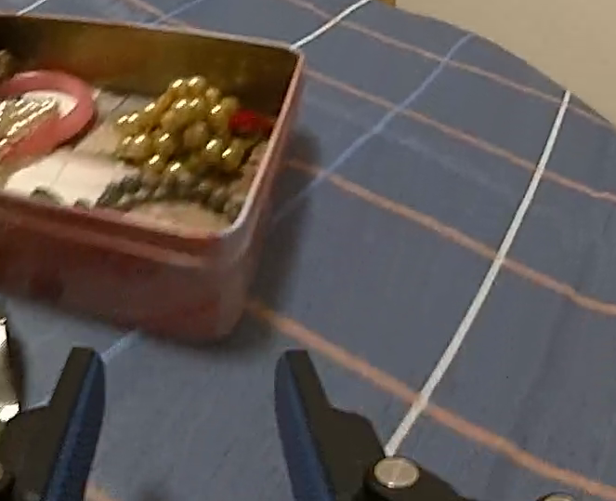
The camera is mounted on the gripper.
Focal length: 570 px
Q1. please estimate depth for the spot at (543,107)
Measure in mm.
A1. 363 millimeters

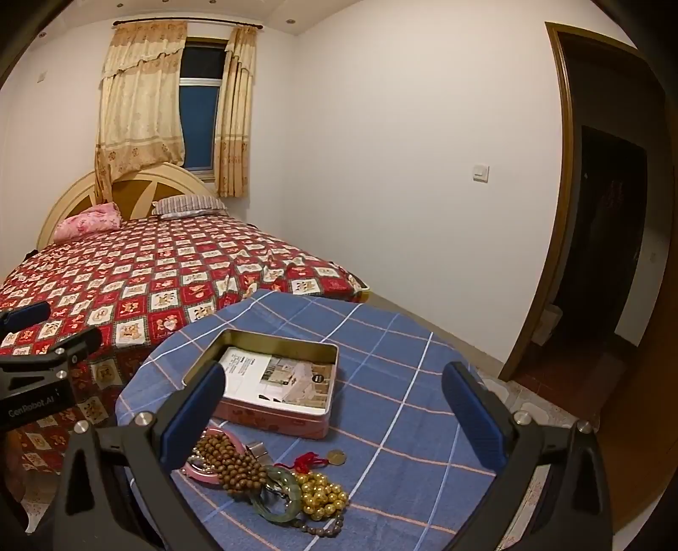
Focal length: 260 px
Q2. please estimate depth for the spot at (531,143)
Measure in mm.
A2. 832 millimeters

